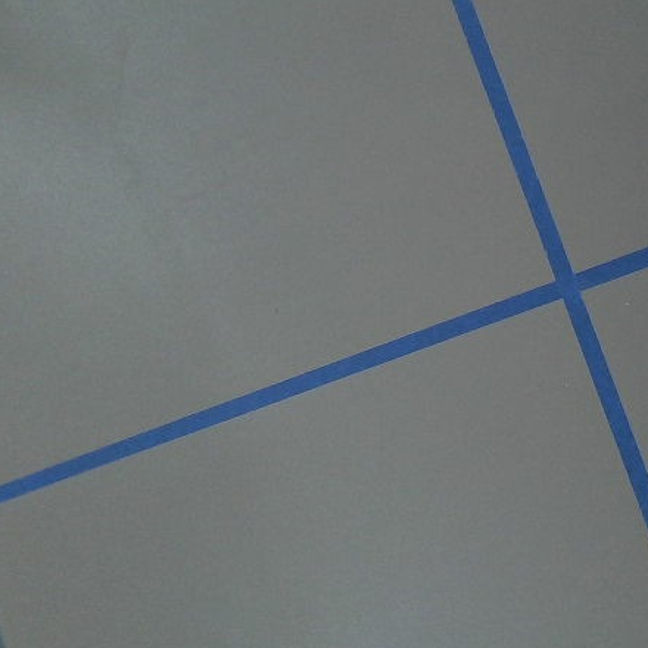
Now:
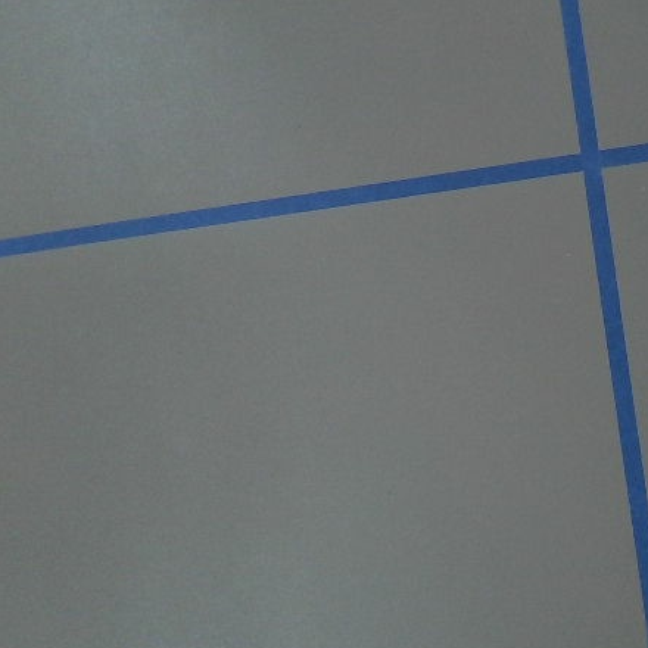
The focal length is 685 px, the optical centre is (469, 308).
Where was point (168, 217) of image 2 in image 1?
[170, 425]
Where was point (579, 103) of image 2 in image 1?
[543, 230]
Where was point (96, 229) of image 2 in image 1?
[106, 450]
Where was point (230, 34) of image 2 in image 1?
[187, 234]
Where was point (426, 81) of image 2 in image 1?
[386, 240]
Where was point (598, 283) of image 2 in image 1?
[603, 408]
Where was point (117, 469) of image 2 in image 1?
out of view
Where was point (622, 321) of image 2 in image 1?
[636, 443]
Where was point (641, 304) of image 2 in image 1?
out of view
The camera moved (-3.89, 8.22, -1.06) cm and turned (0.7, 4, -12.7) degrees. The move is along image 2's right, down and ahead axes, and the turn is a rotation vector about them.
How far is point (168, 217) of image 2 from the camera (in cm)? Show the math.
In image 1: (170, 425)
Lens distortion: small
Corrected for the turn = (170, 425) rotated by (-0.7, -4, 12.7) degrees = (91, 361)
Shift in y = 361 - 217 = 144 px
Pixels from centre = 361 - 308 = 53 px
Depth = (focal length * move down - pixels from centre * move ahead) / shift = (685 * 8.22 - 53 * (-1.06)) / 144 = (5630.7 - (-56.18)) / 144 = 5686.88 / 144 = 39.5 cm
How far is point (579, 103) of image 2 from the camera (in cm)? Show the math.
In image 1: (543, 230)
Lens distortion: small
Corrected for the turn = (543, 230) rotated by (-0.7, -4, 12.7) degrees = (510, 252)
Shift in y = 252 - 103 = 149 px
Pixels from centre = 252 - 308 = -56 px
Depth = (focal length * move down - pixels from centre * move ahead) / shift = (685 * 8.22 - (-56) * (-1.06)) / 149 = (5630.7 - 59.36) / 149 = 5571.34 / 149 = 37.4 cm
